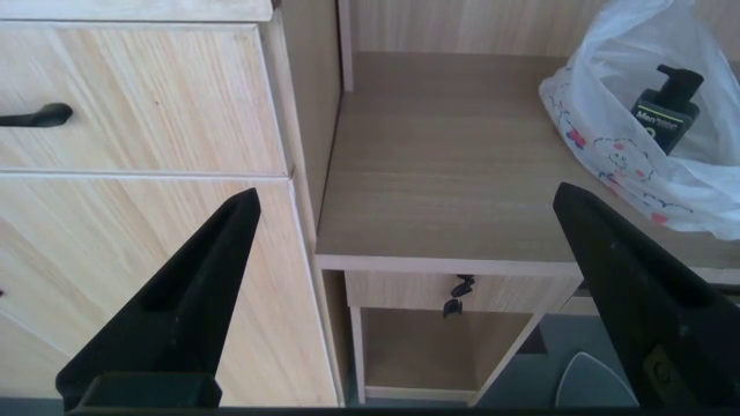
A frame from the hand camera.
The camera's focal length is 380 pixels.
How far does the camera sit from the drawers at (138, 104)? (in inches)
Close to 11.6 in.
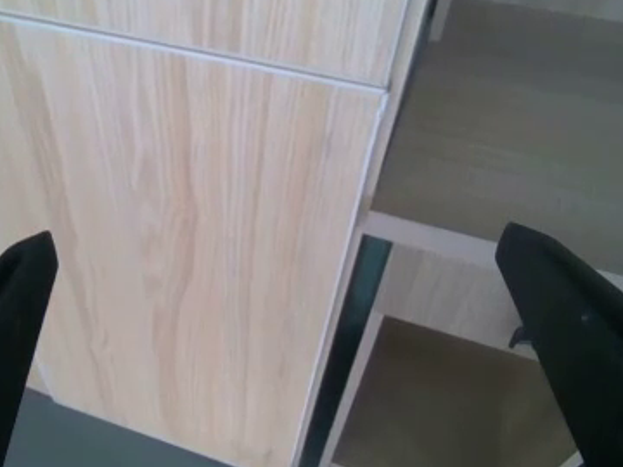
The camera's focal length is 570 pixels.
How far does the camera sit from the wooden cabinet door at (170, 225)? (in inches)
Close to 23.7 in.
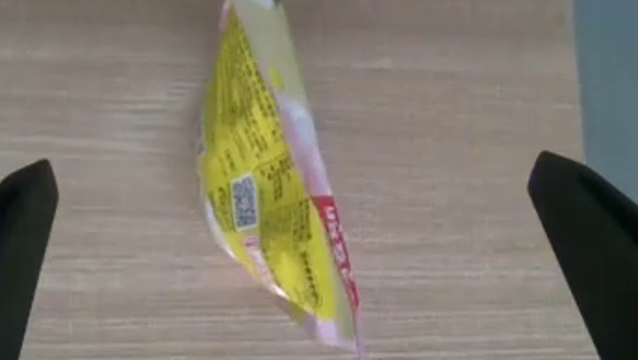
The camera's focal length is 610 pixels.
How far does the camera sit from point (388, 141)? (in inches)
Close to 15.5 in.
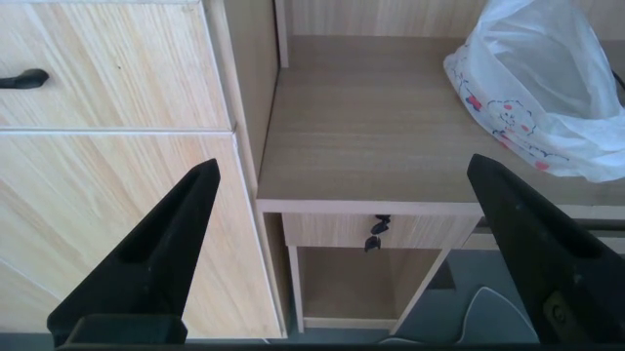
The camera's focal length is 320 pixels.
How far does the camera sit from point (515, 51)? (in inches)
Close to 24.3 in.
